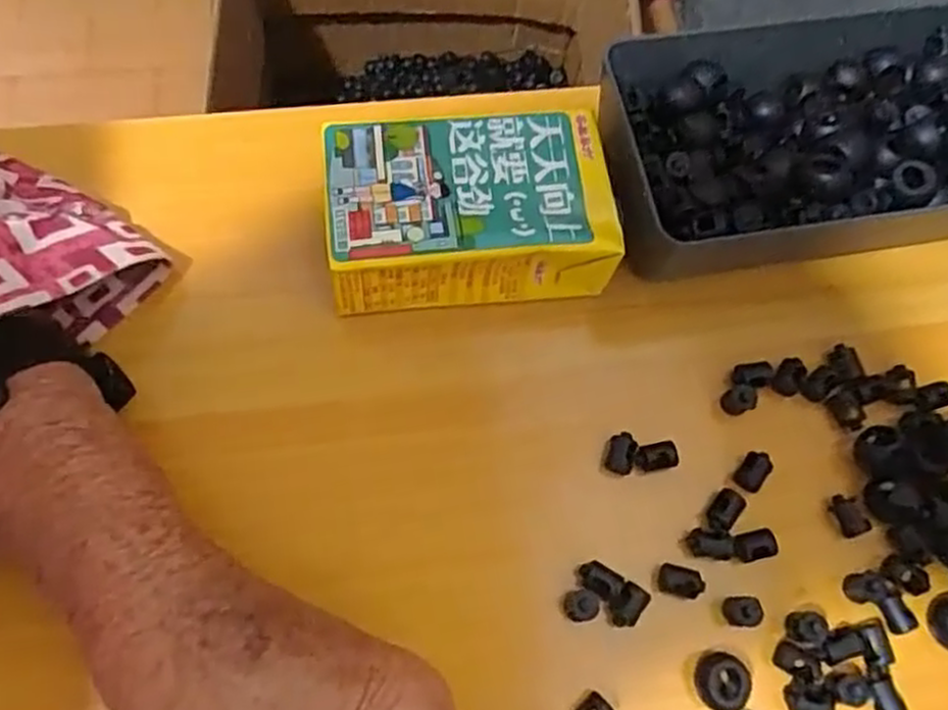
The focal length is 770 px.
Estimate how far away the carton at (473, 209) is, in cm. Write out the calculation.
Endpoints: (324, 220), (613, 198)
Physical span ~ 11.2 cm
Apparent span = sqrt((613 - 324)**2 + (220 - 198)**2) = 290 px
Depth = focal length * physical span / apparent span = 770 * 11.2 / 290 = 29.7 cm
